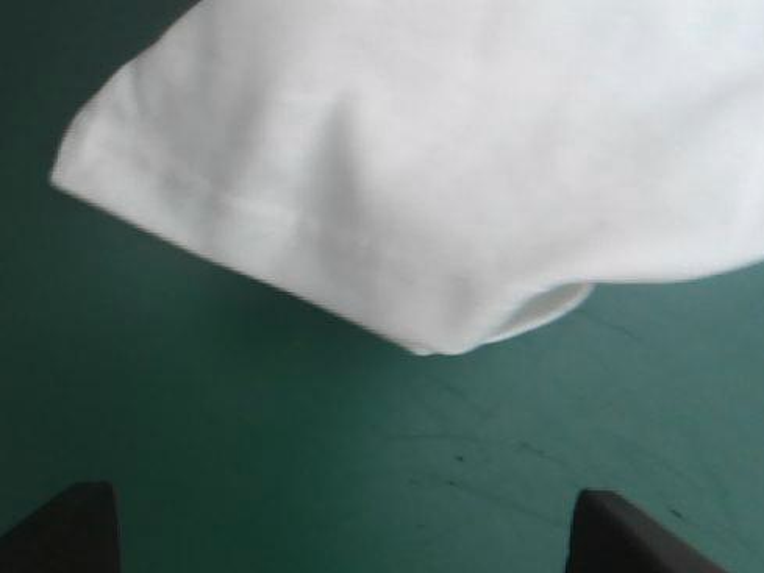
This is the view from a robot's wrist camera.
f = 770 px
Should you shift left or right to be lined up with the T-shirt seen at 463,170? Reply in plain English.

Going by the photo, right.

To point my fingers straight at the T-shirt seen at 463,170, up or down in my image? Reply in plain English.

Shift up, then it points at the T-shirt seen at 463,170.

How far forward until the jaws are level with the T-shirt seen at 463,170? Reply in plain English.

About 0.11 meters.

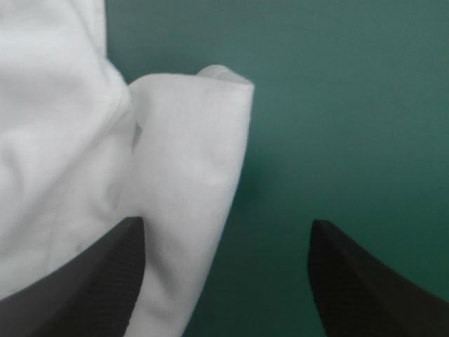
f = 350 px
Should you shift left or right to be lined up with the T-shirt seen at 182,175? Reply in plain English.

Going by the photo, left.

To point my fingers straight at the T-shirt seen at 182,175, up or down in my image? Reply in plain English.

Shift up, then it points at the T-shirt seen at 182,175.

